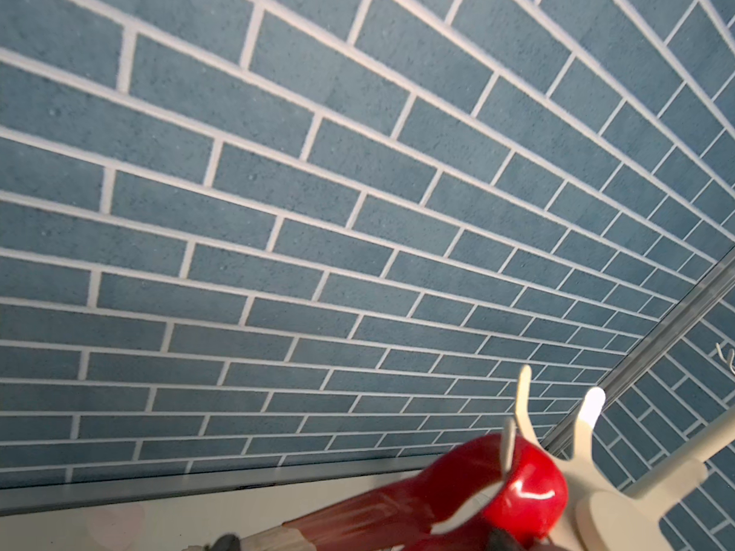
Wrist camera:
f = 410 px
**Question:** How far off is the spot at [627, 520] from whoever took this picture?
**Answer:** 11 centimeters

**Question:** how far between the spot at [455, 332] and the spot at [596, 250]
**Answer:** 22 centimeters

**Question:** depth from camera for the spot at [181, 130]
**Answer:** 29 centimeters

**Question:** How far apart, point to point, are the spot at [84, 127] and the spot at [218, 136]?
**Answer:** 8 centimeters

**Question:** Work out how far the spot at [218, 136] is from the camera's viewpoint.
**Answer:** 30 centimeters

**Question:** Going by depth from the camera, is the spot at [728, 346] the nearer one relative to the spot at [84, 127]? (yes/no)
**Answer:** no

